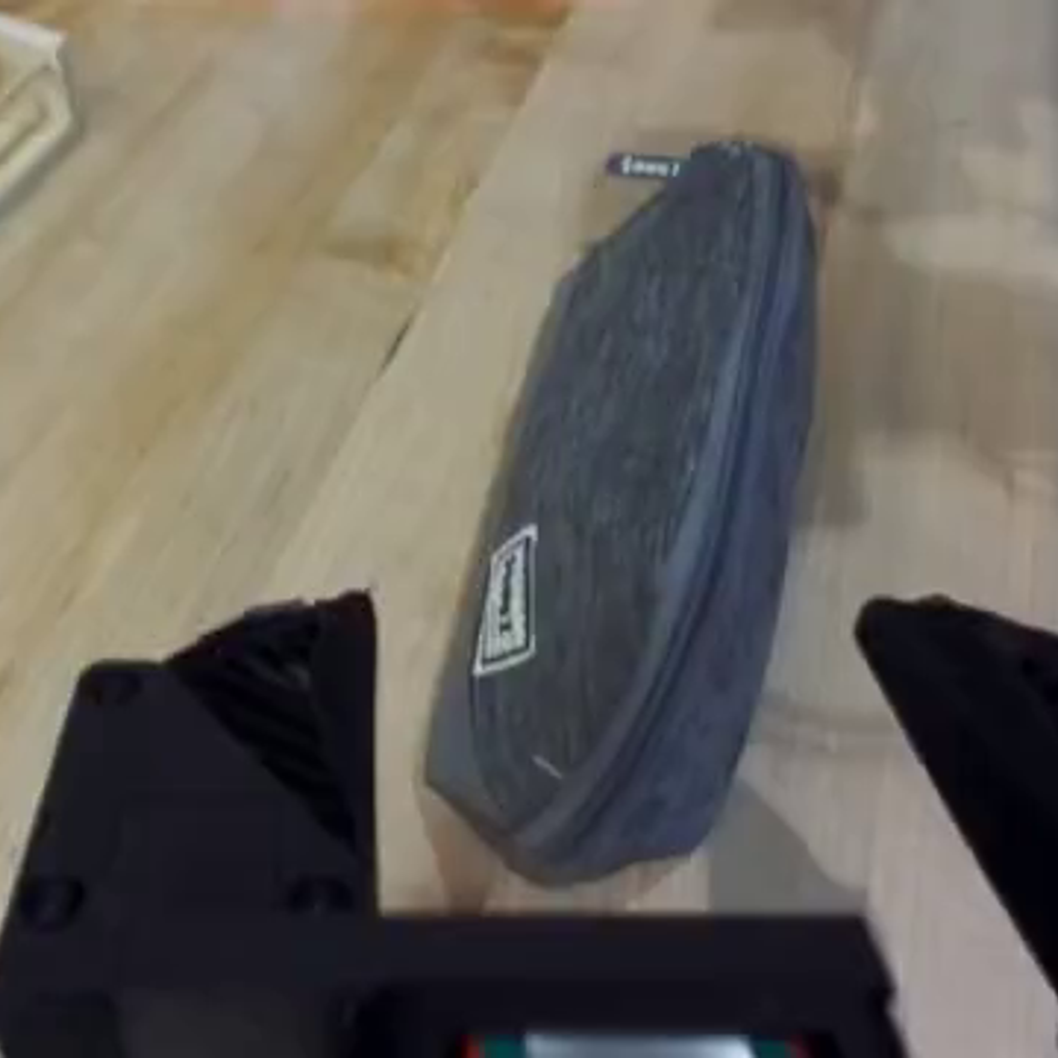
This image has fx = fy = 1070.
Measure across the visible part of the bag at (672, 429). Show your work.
Real size ≈ 21.3 cm
Edge pixels: (546, 880), (752, 144)
Size in pixels = sqrt((752 - 546)^2 + (880 - 144)^2) = 764 px
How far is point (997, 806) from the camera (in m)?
0.14
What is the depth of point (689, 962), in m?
0.09
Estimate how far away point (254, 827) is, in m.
0.11
